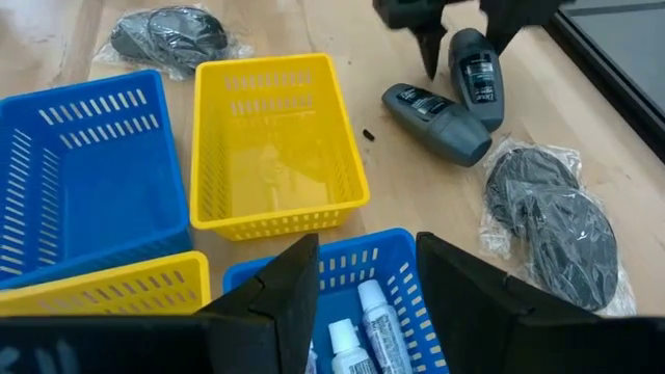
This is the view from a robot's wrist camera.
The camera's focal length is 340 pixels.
Image-space vertical direction of the blue tray at (407, 272) relative to the tubes at (373, 331): up or down?
up
Judging by the photo, is the blue tray at (407, 272) left of the gripper fingertips or right of them?
right
Which direction should the gripper move sideways to line up with the tubes at (373, 331)?
right
